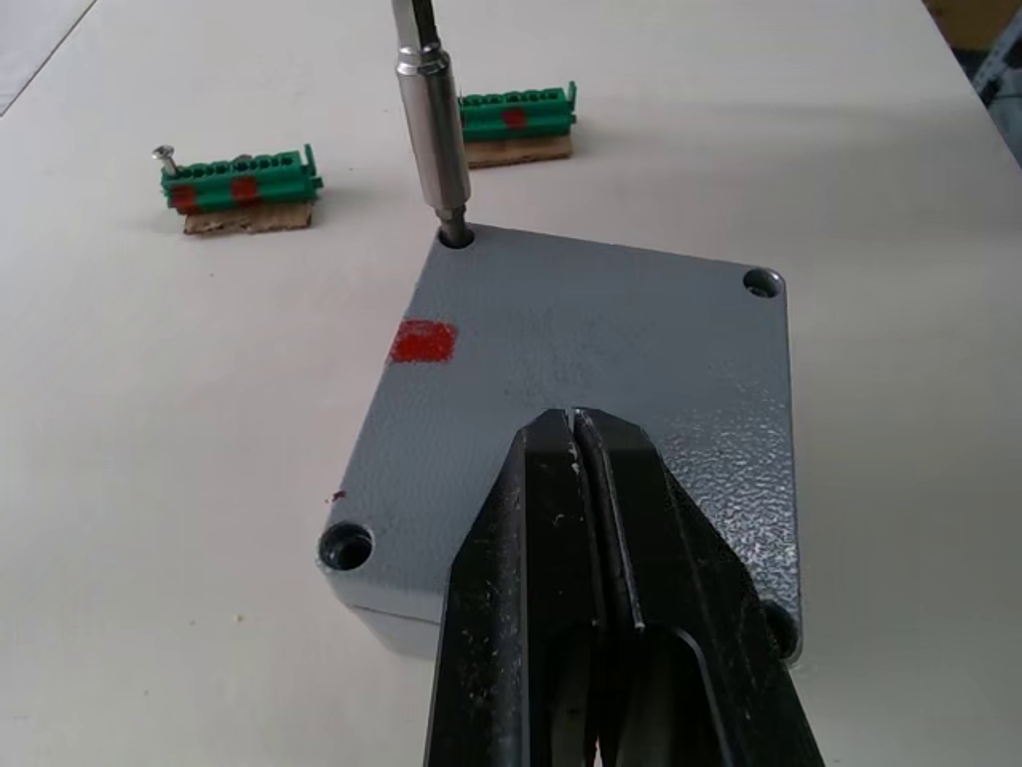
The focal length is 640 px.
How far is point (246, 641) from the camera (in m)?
0.143
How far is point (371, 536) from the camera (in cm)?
9.9
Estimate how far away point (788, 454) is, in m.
0.108
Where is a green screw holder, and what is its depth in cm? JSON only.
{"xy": [519, 112], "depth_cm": 22.7}
